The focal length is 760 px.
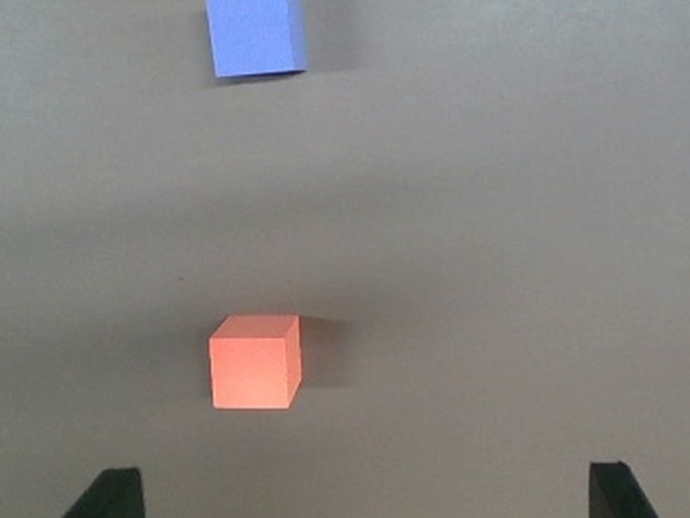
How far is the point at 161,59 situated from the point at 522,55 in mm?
300

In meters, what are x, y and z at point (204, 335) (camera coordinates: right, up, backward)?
(-0.124, -0.067, -0.696)

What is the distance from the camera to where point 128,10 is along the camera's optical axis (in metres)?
0.630

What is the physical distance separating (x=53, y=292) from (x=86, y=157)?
12.8 cm

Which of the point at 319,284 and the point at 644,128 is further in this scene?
the point at 319,284

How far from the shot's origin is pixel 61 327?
0.713 metres

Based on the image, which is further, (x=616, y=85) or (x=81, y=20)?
(x=81, y=20)

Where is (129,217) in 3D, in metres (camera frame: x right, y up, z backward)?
(-0.185, 0.037, -0.677)

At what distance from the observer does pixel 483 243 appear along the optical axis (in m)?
0.640

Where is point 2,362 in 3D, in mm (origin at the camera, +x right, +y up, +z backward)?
(-311, -93, -730)

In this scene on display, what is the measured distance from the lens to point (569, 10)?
58.1 cm

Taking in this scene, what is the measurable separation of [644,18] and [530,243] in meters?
0.206

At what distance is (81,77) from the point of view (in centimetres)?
65.0

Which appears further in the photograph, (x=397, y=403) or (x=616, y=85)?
(x=397, y=403)

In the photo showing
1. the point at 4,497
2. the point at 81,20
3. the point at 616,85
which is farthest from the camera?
the point at 4,497

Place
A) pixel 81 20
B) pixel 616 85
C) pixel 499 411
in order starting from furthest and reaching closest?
pixel 499 411 → pixel 81 20 → pixel 616 85

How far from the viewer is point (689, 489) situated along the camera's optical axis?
67.4 cm

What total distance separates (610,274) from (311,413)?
0.294 meters

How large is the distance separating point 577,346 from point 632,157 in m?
0.172

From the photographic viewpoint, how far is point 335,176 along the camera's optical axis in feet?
2.109

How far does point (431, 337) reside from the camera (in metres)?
0.669

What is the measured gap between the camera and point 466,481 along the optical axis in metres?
0.700

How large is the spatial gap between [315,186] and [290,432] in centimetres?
23.0
